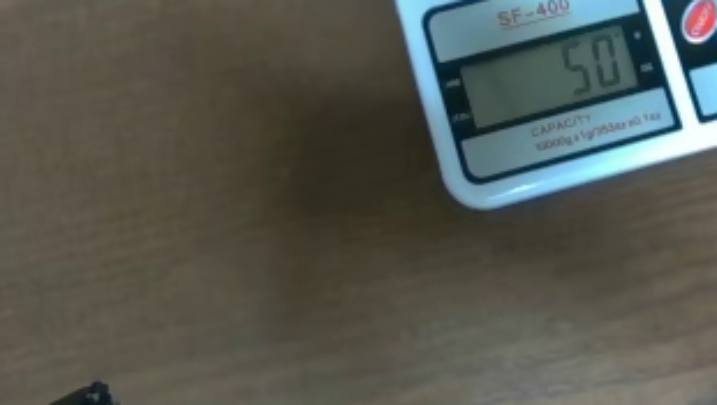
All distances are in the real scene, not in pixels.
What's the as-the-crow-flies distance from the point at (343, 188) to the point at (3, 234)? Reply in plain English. Going straight from the point at (343, 188) to the point at (3, 234) covers 0.106 meters.
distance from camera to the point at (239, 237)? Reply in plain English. The point at (239, 237) is at a depth of 0.241 meters.
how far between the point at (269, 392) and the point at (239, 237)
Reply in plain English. The segment joining the point at (269, 392) and the point at (239, 237) has a length of 0.048 meters.
